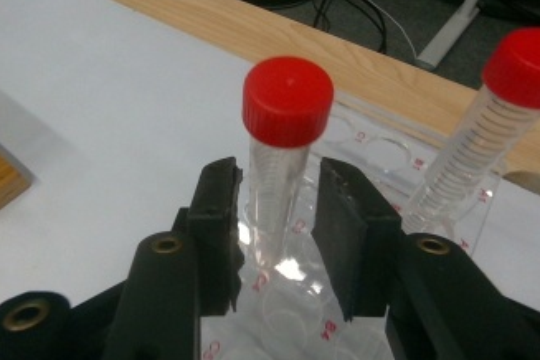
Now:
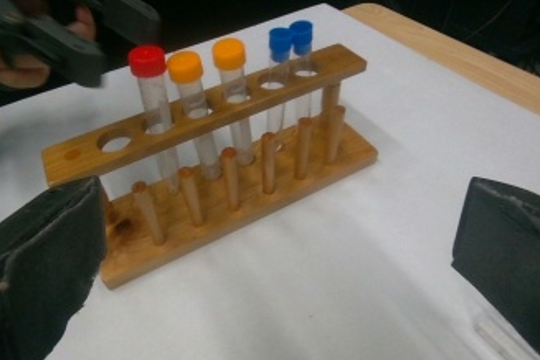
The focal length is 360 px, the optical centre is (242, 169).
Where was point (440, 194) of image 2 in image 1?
[111, 210]
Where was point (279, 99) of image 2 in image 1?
out of view
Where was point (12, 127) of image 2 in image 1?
out of view
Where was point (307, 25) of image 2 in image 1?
out of view
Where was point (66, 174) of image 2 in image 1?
out of view
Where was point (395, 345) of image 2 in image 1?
out of view
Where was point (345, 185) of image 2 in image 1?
out of view
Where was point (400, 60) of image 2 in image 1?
[98, 19]
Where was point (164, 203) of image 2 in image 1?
out of view
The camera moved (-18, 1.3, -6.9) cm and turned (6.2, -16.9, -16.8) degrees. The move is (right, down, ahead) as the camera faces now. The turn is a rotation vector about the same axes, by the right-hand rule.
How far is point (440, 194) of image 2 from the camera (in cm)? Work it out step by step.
In image 1: (111, 210)
Lens distortion: small
Corrected for the turn = (111, 210) rotated by (-6.2, 16.9, 16.8) degrees = (209, 223)
Parallax in x = 209 - 440 = -231 px
Pixels from centre = 209 - 242 = -33 px
Depth = (focal length · move right - pixels from centre · move ahead) / parallax = (360 · (-18) - (-33) · (-6.9)) / (-231) = (-6480 - 227.7) / (-231) = -6707.7 / (-231) = 29.0 cm
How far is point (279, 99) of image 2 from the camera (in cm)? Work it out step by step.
In image 1: out of view, so can't triangulate
Estimated depth ≈ 25.6 cm
